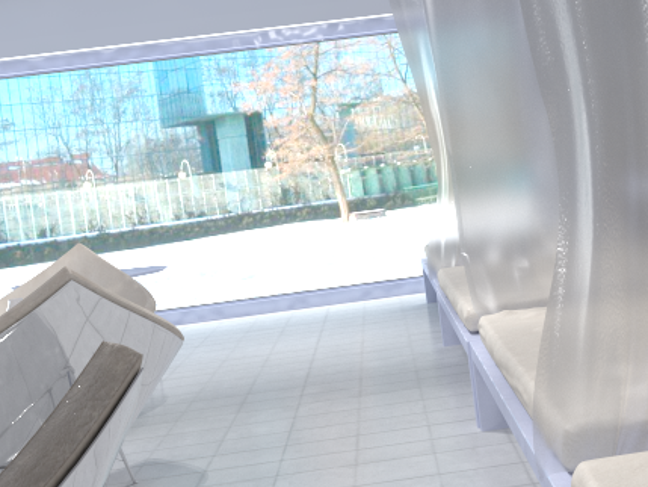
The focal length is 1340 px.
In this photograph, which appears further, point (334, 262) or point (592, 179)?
point (334, 262)

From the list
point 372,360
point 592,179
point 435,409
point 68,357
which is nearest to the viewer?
point 592,179

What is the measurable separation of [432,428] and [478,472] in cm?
75

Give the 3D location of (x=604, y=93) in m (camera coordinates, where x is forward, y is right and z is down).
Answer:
(2.24, 0.48, -0.26)

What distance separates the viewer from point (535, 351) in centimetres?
341

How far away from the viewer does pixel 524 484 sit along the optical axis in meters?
3.68

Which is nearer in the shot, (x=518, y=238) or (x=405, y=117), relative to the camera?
(x=518, y=238)

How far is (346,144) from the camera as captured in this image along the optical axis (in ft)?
37.0

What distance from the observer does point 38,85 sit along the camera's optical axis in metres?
11.3

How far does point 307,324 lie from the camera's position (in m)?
8.62

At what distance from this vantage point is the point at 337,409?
5331 millimetres

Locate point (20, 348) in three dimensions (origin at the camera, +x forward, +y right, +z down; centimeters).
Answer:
(373, -81, 28)

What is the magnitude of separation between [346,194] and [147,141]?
1.70m

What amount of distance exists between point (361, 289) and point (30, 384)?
5.99 meters

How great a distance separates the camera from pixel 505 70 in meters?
4.48

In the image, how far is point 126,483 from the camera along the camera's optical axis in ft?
14.8

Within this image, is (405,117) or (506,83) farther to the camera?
(405,117)

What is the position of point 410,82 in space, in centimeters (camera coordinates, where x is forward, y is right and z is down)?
(1123, 72, -135)

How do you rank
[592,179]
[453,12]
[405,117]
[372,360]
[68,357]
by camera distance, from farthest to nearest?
[405,117]
[372,360]
[453,12]
[68,357]
[592,179]

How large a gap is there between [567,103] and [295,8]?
23.9 feet

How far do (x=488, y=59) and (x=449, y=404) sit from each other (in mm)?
1374

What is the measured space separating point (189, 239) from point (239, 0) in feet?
8.43

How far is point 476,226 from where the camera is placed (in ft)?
14.8
